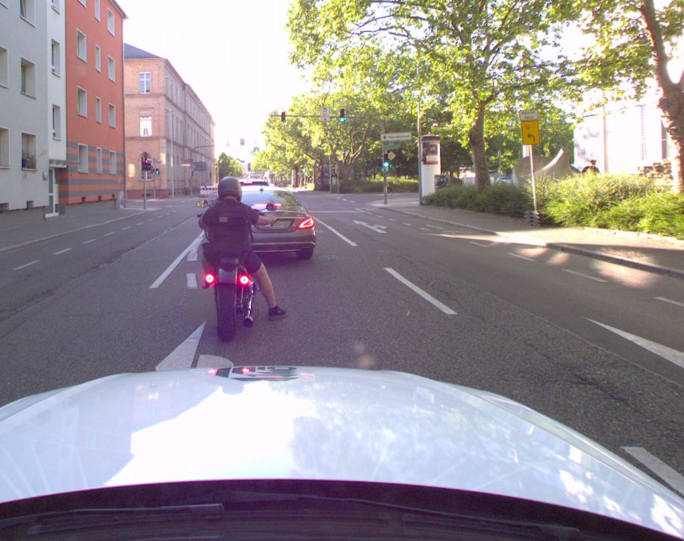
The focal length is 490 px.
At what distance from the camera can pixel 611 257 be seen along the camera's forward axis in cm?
1075

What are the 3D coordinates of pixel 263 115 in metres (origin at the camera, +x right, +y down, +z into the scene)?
(-11.99, -22.86, 71.25)

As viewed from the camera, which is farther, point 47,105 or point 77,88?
point 77,88

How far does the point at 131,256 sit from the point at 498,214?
13.9 metres

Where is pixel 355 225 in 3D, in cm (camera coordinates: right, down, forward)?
(30, -153, 1701)

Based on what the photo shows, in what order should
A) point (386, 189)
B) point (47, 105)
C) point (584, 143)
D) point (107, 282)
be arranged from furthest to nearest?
point (386, 189), point (584, 143), point (47, 105), point (107, 282)

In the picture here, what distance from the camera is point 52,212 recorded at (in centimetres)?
1950

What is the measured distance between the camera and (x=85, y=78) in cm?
2144

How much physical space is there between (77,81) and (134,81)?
25.7m

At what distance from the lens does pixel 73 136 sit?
20.4 m

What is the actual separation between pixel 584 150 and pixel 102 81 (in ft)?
103

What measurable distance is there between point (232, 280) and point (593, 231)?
1198 centimetres

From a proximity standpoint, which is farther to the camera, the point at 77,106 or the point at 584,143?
the point at 584,143

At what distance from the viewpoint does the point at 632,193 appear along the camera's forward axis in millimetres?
14621

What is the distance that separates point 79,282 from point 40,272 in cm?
145

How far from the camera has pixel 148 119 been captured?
44286mm

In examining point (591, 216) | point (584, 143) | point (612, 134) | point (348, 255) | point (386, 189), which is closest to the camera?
point (348, 255)

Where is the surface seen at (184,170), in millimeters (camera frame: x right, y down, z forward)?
(-19313, -11767, 56702)

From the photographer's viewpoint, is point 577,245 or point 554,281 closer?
point 554,281

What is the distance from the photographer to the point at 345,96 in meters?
47.4

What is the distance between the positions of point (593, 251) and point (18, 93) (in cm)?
1773

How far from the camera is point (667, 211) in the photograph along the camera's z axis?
39.7 feet

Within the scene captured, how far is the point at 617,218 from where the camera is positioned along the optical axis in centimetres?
1350
